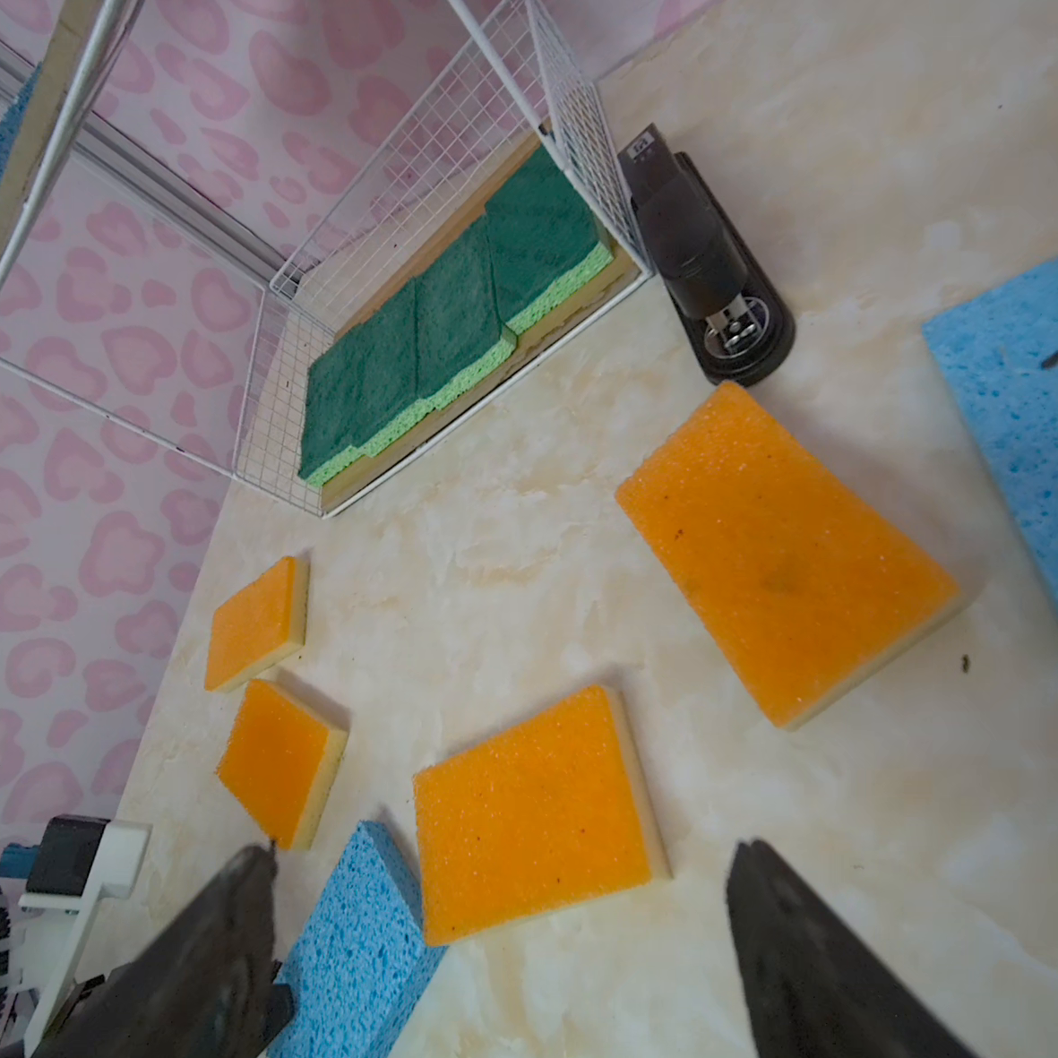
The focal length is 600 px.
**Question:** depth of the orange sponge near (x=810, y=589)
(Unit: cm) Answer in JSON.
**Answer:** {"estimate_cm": 20.5}

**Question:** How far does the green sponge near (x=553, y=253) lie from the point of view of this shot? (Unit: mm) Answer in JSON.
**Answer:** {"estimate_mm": 342}

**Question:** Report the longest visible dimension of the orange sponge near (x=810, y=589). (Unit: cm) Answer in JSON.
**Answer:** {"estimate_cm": 11.5}

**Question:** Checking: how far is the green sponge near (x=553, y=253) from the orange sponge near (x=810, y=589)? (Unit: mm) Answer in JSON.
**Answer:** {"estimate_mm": 228}

